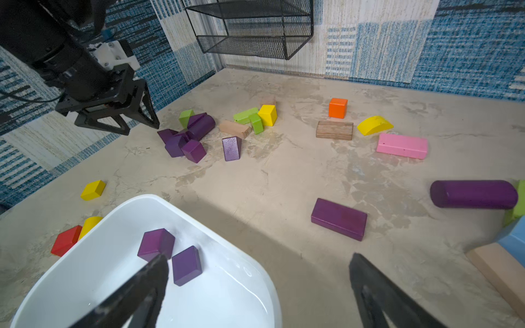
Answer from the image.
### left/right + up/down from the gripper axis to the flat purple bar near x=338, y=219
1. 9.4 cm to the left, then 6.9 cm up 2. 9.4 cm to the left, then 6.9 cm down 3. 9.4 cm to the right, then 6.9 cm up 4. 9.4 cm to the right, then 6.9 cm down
4.

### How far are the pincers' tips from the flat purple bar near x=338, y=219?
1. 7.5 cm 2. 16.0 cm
2.

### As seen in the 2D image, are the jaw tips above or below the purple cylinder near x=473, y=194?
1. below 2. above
1.

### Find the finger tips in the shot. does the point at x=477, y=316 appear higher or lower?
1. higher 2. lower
2.

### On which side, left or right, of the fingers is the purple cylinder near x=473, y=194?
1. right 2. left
1.

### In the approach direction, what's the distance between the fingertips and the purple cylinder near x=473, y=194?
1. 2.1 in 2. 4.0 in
2.

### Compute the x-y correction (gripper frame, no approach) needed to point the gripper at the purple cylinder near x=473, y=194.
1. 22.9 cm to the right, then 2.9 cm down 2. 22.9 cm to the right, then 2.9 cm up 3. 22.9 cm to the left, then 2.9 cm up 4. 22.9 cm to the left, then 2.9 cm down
1.

